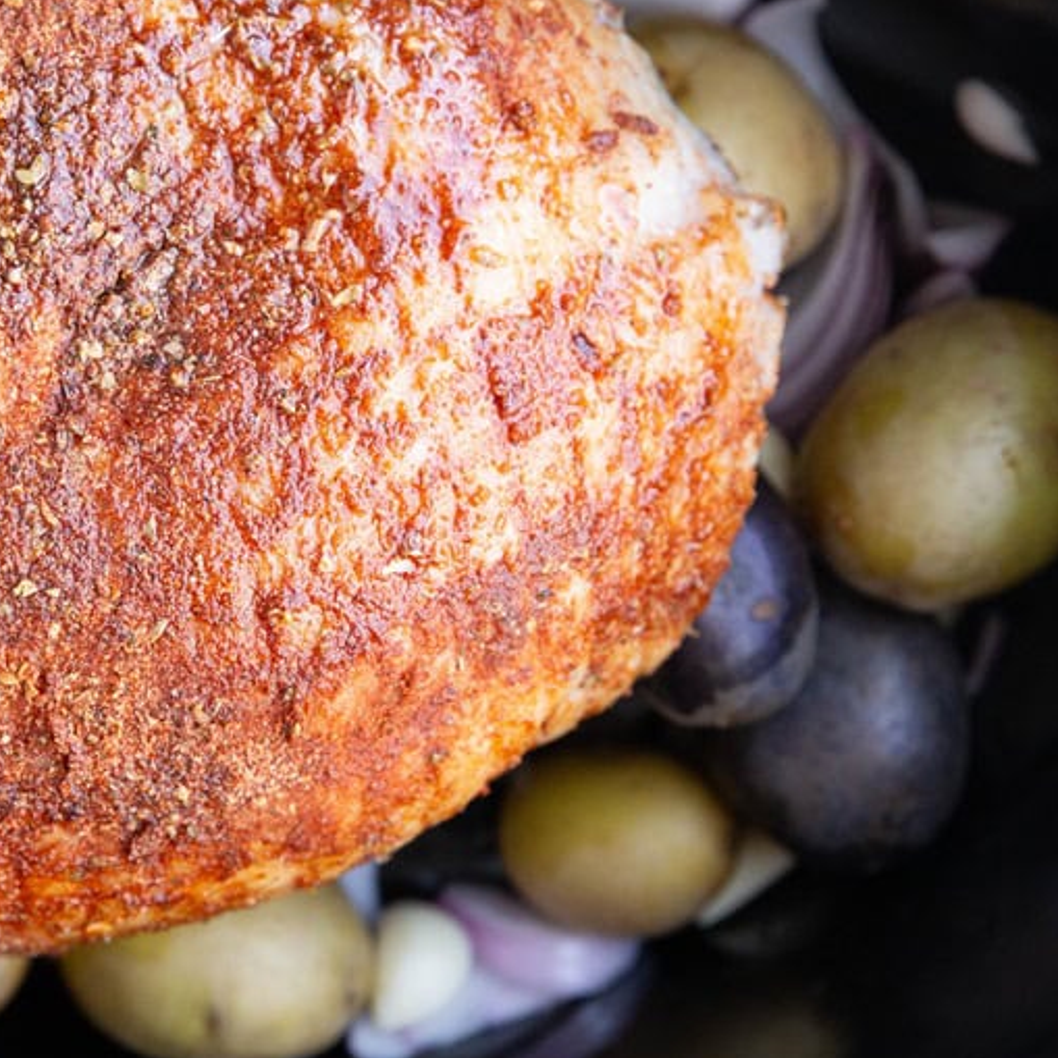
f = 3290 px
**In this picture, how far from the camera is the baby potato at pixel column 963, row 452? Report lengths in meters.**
0.510

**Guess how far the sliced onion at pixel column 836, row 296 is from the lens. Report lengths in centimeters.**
54.8

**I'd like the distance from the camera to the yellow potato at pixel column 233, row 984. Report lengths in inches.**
20.2

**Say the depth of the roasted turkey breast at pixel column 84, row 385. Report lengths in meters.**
0.433

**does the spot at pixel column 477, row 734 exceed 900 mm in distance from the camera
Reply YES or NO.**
NO.

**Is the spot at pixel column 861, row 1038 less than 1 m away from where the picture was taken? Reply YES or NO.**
YES.

